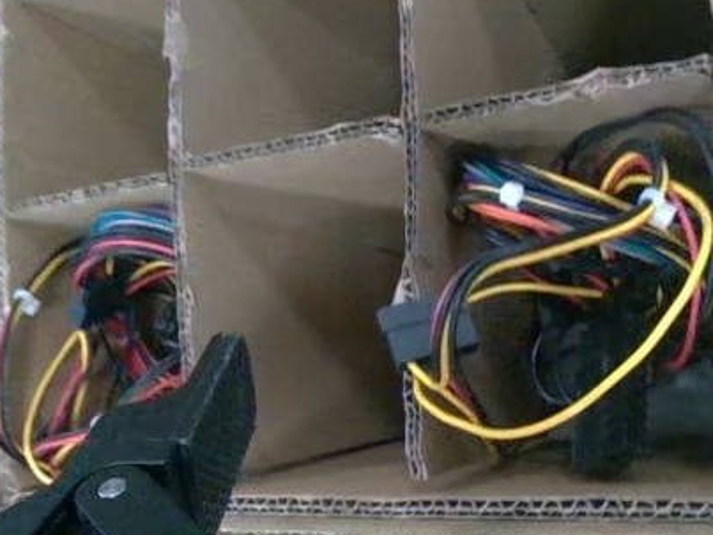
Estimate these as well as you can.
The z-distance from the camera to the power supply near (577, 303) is 24 cm.
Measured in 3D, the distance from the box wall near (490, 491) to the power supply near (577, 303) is 7 cm.
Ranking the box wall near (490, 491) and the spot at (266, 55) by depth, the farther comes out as the spot at (266, 55).
